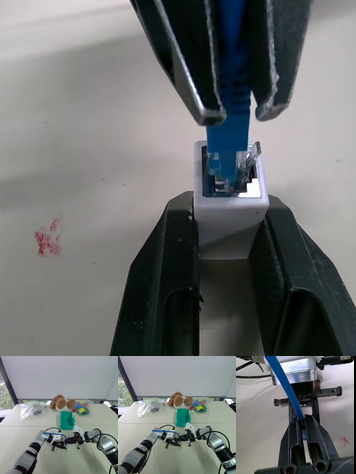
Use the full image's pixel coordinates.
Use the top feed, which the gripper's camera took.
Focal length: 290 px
the depth at point (247,124)?
[a] 6.2 centimeters
[b] 3.2 centimeters
[a]
Work out which of point (41,183) and point (132,291) is closer to the camera.
[a] point (132,291)
[b] point (41,183)
[a]
Find the depth of the white coupler @ (229,211).
[a] 10.5 centimeters
[b] 7.2 centimeters
[c] 5.0 centimeters
[b]
Taking depth into account, what's the distance between point (294,240) and the white coupler @ (229,211)?
1.7 centimeters
dist point (219,225) to point (201,246)?
[a] 2.2 centimeters
[b] 1.1 centimeters
[b]
